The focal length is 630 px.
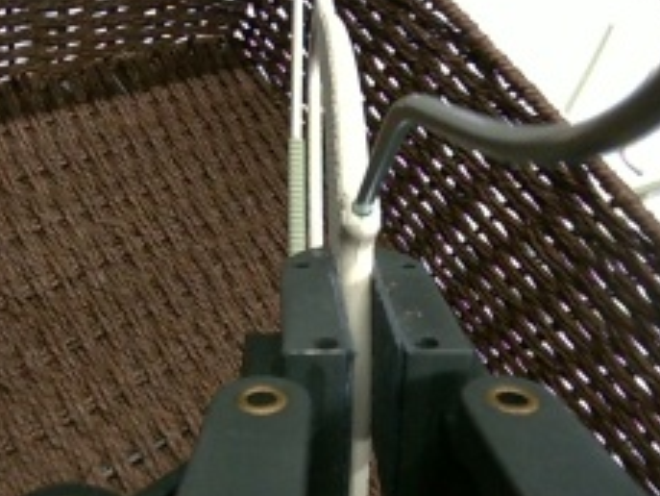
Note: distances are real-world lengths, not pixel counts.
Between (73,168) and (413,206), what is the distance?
160mm

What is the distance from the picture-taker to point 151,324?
0.256 meters

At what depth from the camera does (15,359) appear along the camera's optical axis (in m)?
0.230

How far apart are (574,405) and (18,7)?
0.291 metres

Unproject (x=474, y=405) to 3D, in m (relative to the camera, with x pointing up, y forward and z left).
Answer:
(-0.018, 0.071, -0.016)

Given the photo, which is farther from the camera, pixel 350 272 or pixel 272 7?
pixel 272 7

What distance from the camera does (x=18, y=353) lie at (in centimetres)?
23.1

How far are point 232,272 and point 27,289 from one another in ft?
0.283

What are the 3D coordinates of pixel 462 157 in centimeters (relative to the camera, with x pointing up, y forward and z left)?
(3.8, 26.7, -5.5)

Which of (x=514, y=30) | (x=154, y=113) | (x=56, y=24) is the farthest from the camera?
(x=514, y=30)

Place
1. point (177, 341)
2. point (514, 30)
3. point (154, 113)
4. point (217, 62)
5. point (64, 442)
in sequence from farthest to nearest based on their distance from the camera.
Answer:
point (514, 30)
point (217, 62)
point (154, 113)
point (177, 341)
point (64, 442)

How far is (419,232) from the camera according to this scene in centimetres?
30.5

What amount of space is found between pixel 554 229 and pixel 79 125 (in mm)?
220

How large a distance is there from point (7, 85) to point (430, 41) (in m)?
0.197

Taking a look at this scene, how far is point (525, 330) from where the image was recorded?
0.275 meters

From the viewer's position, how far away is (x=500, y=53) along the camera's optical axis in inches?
9.59

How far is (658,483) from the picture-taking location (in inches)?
9.70

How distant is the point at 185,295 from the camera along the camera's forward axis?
26.9 cm

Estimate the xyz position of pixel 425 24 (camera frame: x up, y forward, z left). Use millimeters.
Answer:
(92, 261, -39)

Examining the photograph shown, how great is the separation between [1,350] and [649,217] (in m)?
0.240

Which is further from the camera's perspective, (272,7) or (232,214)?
(272,7)

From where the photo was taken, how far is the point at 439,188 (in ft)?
0.936
